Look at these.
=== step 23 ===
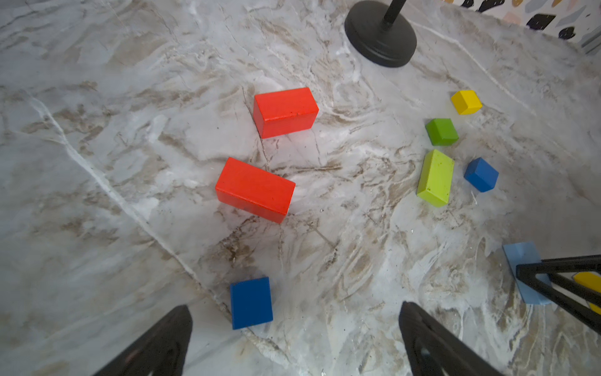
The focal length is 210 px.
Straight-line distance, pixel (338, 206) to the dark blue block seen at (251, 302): 0.118 meters.
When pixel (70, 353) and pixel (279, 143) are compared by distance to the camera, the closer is pixel (70, 353).
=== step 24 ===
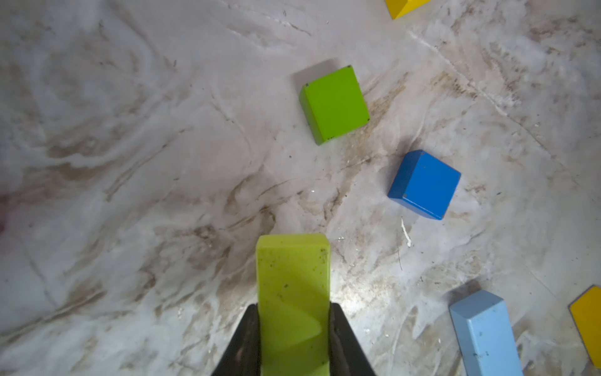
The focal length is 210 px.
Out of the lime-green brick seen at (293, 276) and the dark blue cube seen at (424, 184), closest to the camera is the lime-green brick.
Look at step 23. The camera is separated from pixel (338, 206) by 0.220 meters.
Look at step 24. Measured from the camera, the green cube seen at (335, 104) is 0.112 meters away.
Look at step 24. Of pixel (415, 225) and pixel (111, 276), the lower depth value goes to pixel (111, 276).
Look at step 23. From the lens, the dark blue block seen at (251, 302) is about 0.160 meters away.
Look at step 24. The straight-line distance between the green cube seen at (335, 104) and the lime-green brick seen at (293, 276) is 0.084 meters.
